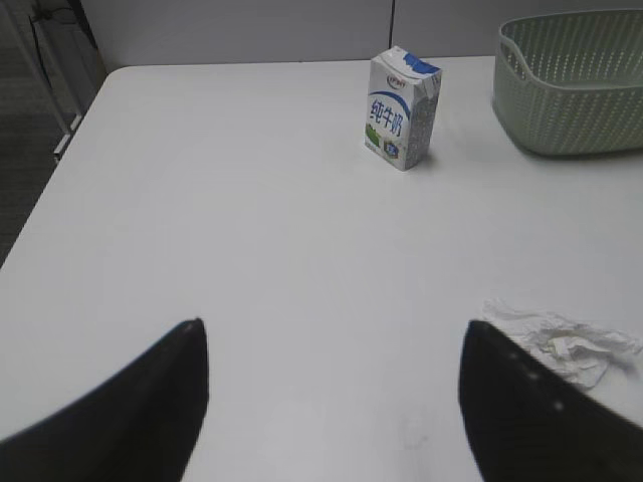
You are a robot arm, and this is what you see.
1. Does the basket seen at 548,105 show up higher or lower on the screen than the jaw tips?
higher
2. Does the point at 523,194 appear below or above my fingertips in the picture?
above
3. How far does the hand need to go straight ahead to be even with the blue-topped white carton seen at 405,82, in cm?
~37.4 centimetres
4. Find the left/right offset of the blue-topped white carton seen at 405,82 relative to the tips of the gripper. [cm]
right by 7.1 centimetres
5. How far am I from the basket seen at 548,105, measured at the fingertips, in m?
~0.445 metres
